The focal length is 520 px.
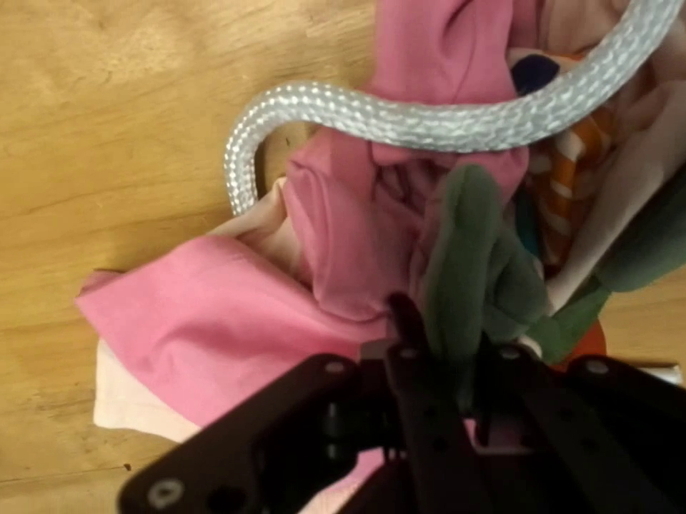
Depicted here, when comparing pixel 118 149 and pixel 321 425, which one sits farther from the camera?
pixel 118 149

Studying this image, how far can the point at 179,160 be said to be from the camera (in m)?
0.252

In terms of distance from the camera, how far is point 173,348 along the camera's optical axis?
23.3 centimetres

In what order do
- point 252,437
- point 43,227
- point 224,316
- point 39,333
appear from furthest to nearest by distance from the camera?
point 39,333
point 43,227
point 224,316
point 252,437

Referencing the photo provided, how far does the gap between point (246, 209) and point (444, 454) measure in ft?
0.586

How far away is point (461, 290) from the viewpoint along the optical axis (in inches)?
5.44

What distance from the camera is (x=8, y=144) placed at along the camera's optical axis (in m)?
0.257

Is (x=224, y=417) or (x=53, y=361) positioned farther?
(x=53, y=361)

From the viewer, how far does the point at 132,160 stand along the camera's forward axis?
0.255 meters

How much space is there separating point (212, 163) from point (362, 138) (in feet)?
0.302

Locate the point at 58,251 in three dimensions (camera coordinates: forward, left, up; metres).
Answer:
(0.282, 0.154, 0.003)

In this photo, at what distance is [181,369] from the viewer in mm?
234

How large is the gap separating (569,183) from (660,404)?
0.297 ft

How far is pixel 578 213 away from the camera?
0.598 ft

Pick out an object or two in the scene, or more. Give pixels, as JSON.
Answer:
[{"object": "white cord", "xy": [460, 128]}]

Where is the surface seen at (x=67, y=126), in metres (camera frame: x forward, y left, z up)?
(0.250, 0.132, 0.063)

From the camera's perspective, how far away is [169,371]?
0.789 feet
